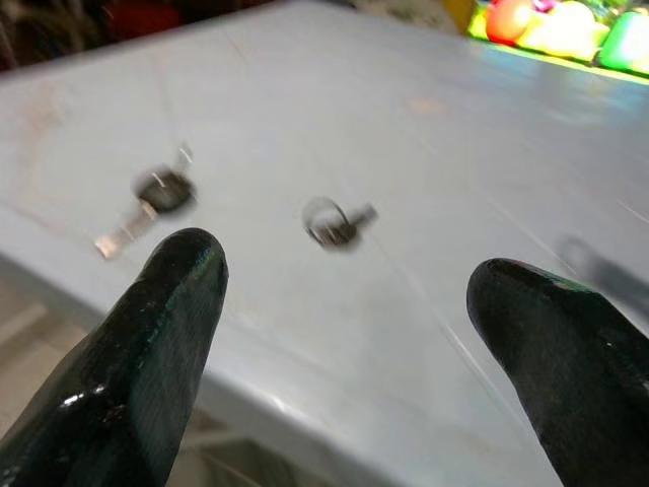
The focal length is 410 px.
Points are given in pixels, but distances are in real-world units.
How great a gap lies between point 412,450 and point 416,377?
0.118 ft

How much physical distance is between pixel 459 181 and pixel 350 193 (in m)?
0.102

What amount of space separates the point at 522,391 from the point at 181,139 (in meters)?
0.345

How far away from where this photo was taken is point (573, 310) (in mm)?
72

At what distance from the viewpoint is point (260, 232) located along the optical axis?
0.909ft

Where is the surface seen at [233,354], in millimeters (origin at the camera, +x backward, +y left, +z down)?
(-206, 45, 56)

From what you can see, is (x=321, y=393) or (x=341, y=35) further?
(x=341, y=35)

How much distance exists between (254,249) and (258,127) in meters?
0.172

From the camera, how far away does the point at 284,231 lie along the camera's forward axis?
11.03 inches

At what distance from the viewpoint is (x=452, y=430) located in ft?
0.610

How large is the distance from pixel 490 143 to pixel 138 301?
416 mm

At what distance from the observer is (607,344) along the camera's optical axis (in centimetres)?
6.4

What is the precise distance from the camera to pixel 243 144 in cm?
36.5

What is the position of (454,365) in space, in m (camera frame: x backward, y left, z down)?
(-0.212, -0.066, 0.064)

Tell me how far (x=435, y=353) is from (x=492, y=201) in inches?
6.62

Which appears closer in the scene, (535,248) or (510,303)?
(510,303)

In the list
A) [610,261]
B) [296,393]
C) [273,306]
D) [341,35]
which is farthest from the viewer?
[341,35]

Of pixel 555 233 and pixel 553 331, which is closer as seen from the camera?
pixel 553 331

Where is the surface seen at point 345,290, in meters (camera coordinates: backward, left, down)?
(-0.246, -0.012, 0.029)

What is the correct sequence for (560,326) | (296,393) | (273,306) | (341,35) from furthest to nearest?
(341,35)
(273,306)
(296,393)
(560,326)

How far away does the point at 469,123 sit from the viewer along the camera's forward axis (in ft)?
1.485

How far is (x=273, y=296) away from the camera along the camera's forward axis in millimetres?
236

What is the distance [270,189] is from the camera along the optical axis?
317 millimetres
